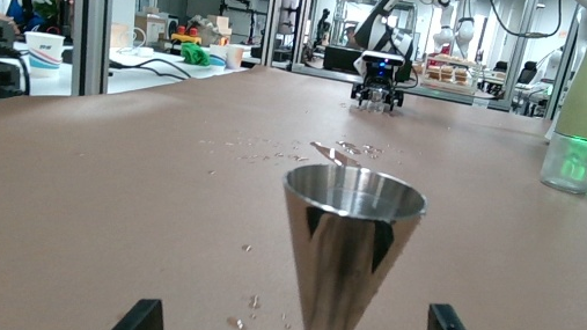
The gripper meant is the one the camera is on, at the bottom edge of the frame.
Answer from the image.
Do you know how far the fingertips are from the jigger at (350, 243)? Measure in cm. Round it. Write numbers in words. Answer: Five centimetres.
